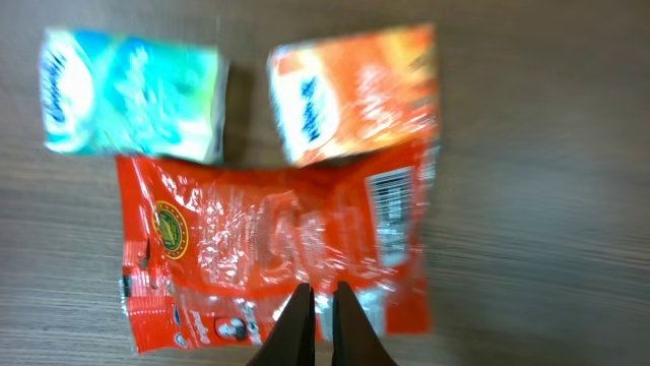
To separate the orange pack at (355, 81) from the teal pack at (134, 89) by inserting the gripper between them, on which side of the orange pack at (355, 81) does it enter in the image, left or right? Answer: left
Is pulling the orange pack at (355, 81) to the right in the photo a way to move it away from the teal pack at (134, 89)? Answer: yes
